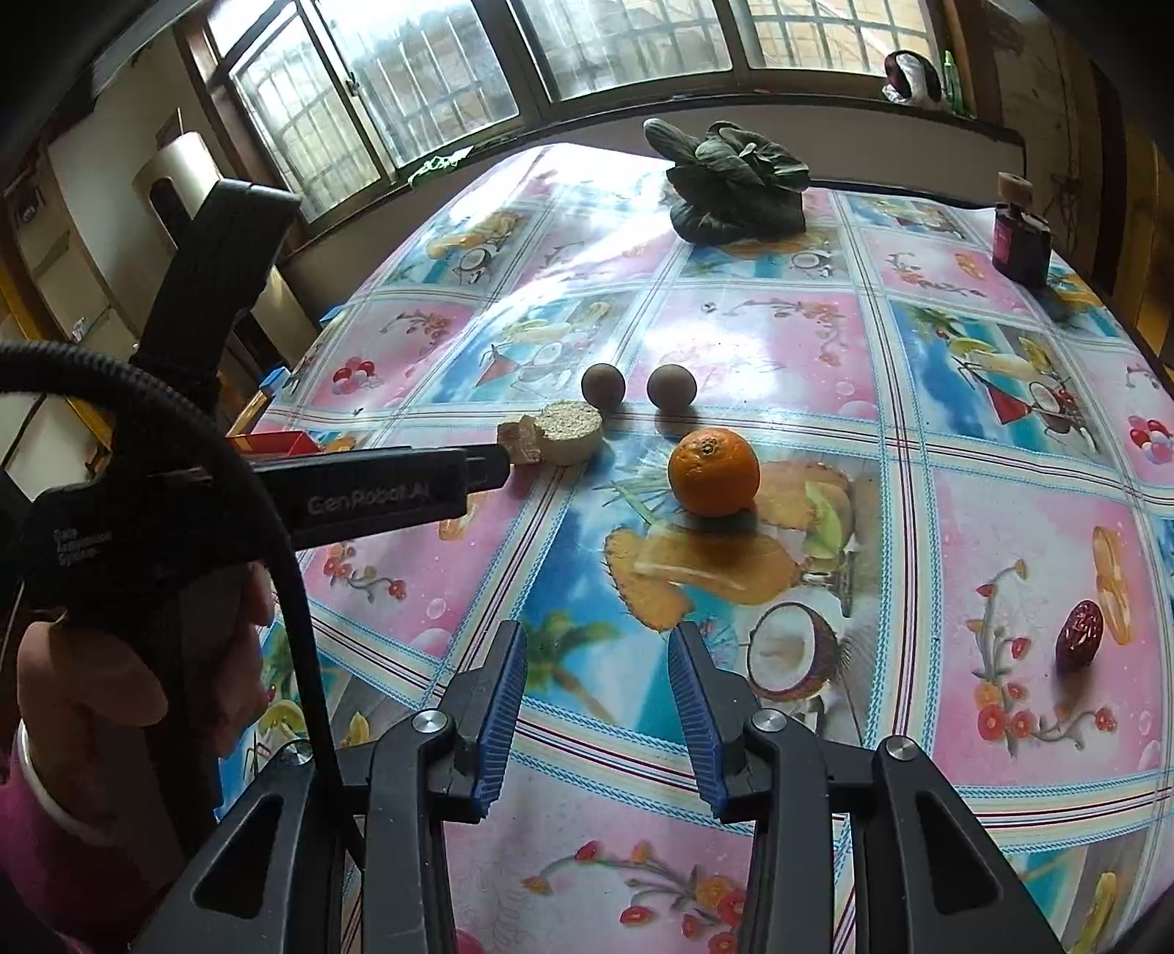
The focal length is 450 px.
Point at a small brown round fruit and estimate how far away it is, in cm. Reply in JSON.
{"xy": [670, 385], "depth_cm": 19.4}
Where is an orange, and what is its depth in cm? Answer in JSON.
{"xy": [711, 465], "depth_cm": 15.0}
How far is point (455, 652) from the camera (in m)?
0.17
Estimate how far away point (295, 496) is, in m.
0.08
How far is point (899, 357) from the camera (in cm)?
18.7
